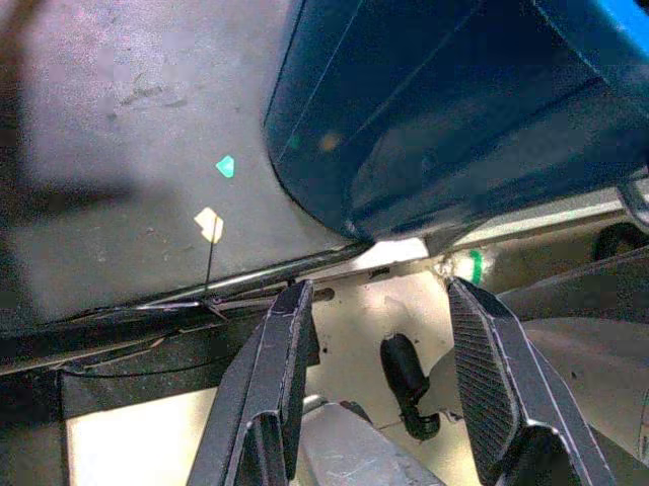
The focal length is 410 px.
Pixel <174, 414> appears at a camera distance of 634 millimeters.
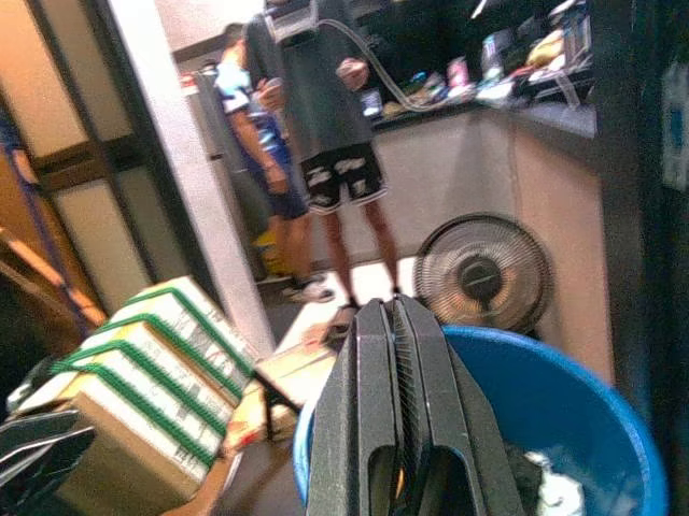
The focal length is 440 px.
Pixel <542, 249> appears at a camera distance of 1001 millimeters.
